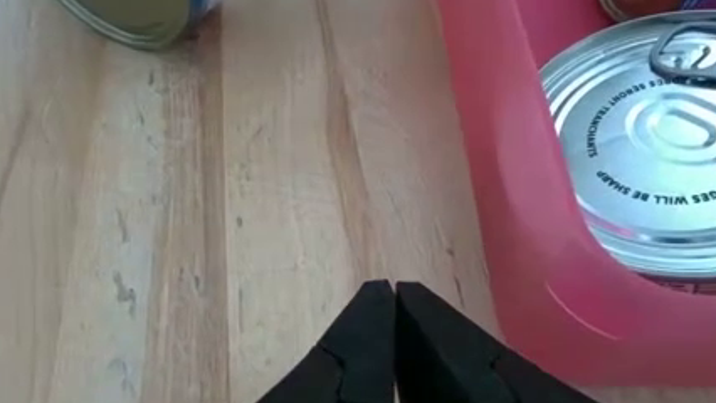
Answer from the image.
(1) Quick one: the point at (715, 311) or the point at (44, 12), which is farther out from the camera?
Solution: the point at (44, 12)
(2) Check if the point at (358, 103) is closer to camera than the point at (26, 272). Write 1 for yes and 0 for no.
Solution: 0
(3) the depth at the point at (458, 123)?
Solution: 212 millimetres
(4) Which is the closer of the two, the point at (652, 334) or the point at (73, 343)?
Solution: the point at (652, 334)
